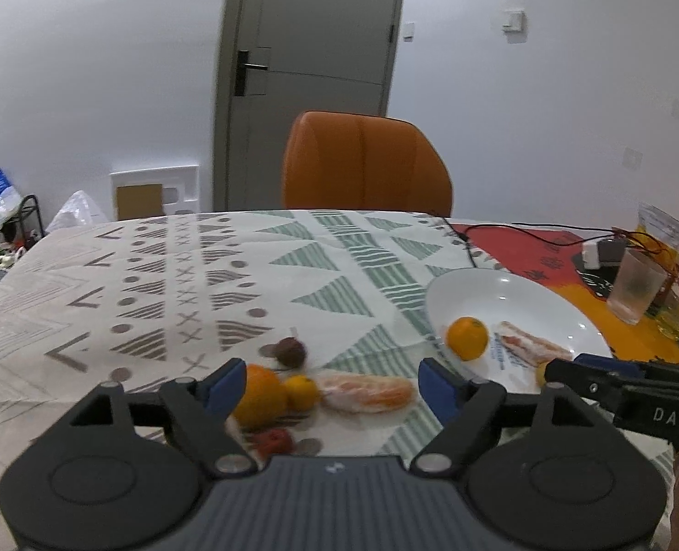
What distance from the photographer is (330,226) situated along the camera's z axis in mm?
503

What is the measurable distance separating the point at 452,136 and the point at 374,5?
886mm

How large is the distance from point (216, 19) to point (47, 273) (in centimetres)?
147.8

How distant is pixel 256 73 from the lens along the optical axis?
1380 millimetres

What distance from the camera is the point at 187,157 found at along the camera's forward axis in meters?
1.47

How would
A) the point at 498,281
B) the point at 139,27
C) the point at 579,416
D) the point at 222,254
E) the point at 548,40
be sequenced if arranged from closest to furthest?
the point at 579,416
the point at 498,281
the point at 222,254
the point at 548,40
the point at 139,27

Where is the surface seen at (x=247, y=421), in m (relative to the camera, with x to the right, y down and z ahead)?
(-0.058, 0.091, 0.195)

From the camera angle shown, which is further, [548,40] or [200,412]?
[548,40]

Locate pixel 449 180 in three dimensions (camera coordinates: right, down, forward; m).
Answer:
(0.297, -0.258, 0.864)

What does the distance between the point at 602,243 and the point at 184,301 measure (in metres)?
0.70

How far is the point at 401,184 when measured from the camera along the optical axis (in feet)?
2.88

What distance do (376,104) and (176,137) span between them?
1.03m

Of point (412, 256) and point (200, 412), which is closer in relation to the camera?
point (200, 412)

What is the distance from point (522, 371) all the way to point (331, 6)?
1.76 m

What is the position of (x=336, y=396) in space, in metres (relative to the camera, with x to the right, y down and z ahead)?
(-0.002, 0.083, 0.223)

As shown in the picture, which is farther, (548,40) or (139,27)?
(139,27)

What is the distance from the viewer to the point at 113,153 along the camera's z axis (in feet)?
4.30

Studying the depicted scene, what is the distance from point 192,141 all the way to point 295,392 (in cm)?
157.4

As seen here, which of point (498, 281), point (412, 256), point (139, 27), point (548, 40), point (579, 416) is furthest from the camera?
point (139, 27)

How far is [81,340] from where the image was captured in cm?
22.8

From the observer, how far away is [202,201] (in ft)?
5.24

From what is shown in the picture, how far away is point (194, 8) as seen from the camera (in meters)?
1.10

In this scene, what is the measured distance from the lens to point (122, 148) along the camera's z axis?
132.0 centimetres
